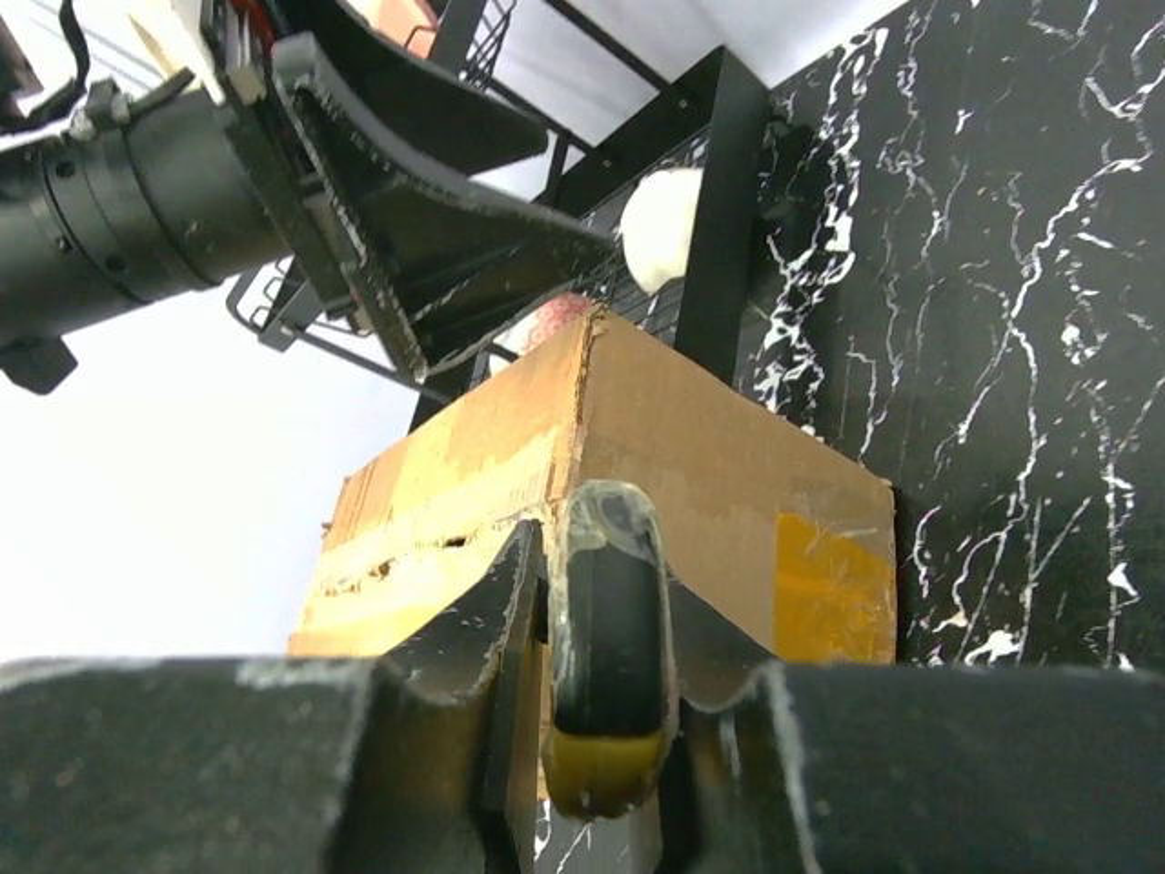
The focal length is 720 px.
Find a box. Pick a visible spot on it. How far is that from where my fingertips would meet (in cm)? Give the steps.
Where the fingertips would meet: pixel (581, 537), depth ≈ 14.9 cm
Box: pixel (778, 528), depth ≈ 26.2 cm
Forward = object depth − fingertip depth = 26.2 − 14.9 = 11.3 cm
Right of the fingertips ≈ 7.1 cm
Down from the fingertips ≈ 1.2 cm
Distance = √(forward² + right² + down²) = √(11.3² + 7.1² + 1.2²) = 13.4 cm
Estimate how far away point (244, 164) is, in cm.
19.7
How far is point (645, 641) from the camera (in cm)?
7.1
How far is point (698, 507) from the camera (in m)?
0.237
